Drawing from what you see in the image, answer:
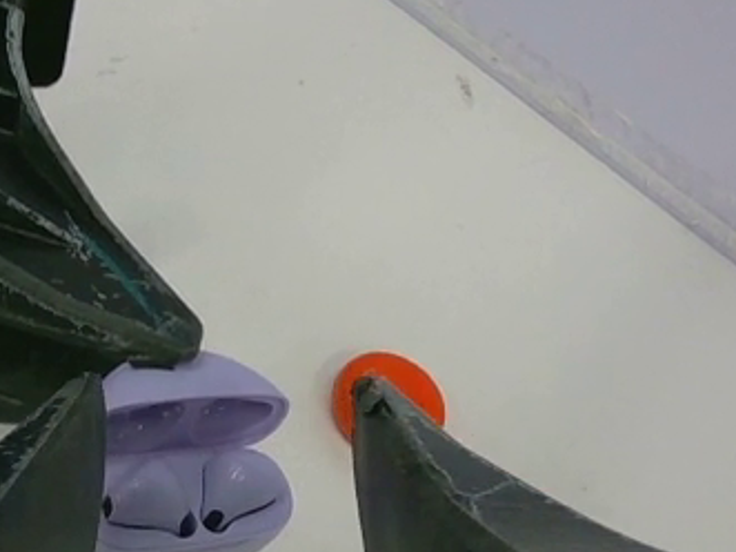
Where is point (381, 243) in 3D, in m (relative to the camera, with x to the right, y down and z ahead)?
(0.006, -0.016, 0.456)

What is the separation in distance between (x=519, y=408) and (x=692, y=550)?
0.312 ft

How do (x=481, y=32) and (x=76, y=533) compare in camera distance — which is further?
(x=481, y=32)

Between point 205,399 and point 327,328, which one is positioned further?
point 327,328

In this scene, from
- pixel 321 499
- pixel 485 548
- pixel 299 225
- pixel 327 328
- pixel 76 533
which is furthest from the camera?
pixel 299 225

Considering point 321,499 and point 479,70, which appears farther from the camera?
point 479,70

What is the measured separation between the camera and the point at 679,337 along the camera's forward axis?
0.505 metres

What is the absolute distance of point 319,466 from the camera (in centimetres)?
35.0

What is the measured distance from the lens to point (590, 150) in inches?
23.53

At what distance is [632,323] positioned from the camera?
495 millimetres

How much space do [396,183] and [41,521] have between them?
41.4cm

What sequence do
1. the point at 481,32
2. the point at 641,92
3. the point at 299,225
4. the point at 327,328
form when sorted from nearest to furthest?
the point at 327,328, the point at 299,225, the point at 641,92, the point at 481,32

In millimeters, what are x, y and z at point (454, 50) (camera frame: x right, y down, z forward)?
(58, -156, 621)

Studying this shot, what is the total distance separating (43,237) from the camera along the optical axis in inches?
6.99

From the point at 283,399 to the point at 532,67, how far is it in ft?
1.546

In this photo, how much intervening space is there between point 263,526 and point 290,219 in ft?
0.903

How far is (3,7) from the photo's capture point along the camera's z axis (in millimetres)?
221

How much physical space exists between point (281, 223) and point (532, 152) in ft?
0.678

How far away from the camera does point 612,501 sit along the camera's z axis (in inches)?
15.87

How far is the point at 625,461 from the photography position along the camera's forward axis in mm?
424

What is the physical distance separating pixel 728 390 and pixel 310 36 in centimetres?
32.0

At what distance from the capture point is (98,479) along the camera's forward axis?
13.2 cm

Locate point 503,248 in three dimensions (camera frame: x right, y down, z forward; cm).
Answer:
(7.3, -1.5, 49.5)
